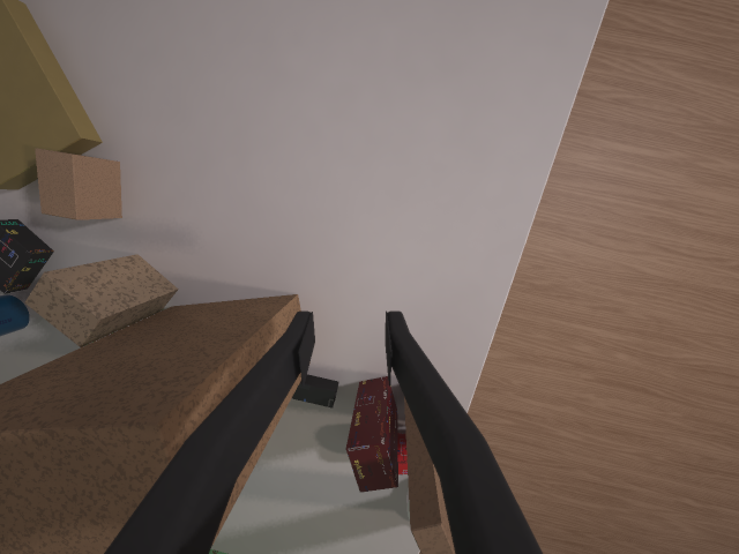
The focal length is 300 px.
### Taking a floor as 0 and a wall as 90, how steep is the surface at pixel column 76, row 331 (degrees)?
0°

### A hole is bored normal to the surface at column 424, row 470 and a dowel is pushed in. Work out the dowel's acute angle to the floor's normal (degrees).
90°

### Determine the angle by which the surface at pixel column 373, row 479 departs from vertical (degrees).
90°

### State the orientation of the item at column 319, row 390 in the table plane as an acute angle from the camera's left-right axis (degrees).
12°

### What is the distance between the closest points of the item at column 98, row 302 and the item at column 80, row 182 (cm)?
4 centimetres

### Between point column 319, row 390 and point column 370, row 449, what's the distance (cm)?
11 centimetres

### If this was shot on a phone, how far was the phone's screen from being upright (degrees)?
76°

